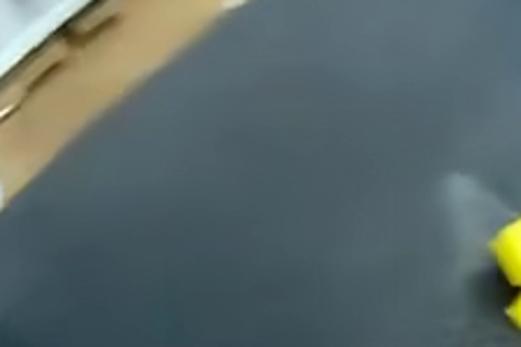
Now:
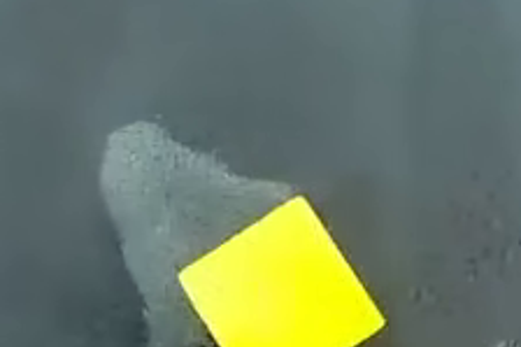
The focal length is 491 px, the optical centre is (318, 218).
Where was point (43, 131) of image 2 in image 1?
[416, 163]
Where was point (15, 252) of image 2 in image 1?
[392, 211]
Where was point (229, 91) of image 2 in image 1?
[504, 173]
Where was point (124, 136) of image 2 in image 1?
[459, 177]
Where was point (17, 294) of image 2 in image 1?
[389, 230]
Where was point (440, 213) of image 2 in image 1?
out of view
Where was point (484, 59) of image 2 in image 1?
out of view
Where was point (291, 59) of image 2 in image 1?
out of view
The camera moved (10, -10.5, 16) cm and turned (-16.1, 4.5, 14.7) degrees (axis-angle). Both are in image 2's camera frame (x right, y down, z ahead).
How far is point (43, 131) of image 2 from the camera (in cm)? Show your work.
In image 1: (416, 163)
Lens distortion: too large to triangulate
Depth ≈ 12.8 cm
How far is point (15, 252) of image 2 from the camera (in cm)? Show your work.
In image 1: (392, 211)
Lens distortion: too large to triangulate
Depth ≈ 12.6 cm
